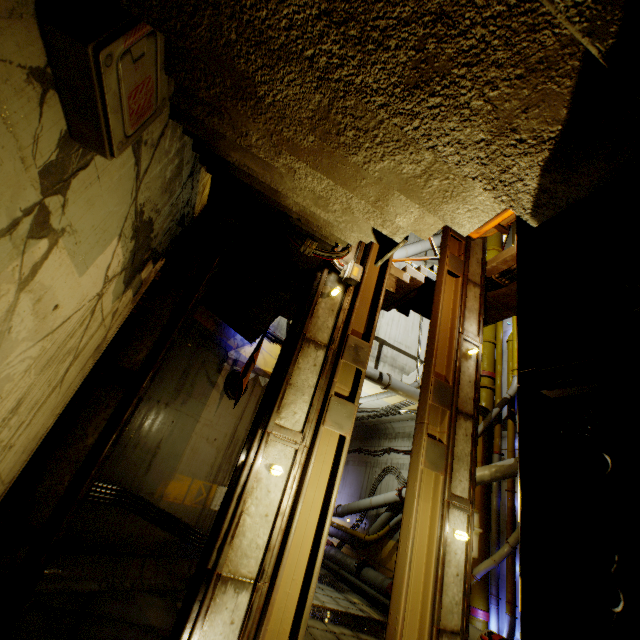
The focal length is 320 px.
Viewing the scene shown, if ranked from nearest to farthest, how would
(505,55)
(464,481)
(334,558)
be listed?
(505,55) → (464,481) → (334,558)

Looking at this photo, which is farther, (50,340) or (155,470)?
(155,470)

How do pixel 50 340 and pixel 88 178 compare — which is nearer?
pixel 88 178

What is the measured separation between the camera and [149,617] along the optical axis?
17.7 ft

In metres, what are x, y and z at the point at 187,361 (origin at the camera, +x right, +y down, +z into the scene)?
(-3.21, 1.01, 7.75)

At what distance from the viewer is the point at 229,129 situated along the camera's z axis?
213 cm

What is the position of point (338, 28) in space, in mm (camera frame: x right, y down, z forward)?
(54, -858, 942)

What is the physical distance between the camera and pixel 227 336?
346 inches

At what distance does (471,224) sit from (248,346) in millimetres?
8409

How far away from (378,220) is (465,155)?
1.29 metres

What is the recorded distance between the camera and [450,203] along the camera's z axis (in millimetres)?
1586

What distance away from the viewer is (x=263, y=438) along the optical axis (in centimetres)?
407

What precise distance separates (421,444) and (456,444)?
800mm

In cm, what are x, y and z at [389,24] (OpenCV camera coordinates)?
(20, -83, 90)

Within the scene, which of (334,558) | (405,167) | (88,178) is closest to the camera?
(405,167)

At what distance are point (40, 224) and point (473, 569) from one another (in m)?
13.2

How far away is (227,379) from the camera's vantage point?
8695 mm

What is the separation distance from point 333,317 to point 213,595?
372cm

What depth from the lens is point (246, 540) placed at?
3668mm

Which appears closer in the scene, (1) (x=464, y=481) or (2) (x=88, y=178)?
(2) (x=88, y=178)

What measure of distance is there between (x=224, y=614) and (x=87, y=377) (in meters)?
2.91

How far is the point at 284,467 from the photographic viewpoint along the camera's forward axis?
4113 mm

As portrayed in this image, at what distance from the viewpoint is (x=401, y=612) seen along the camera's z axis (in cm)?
404
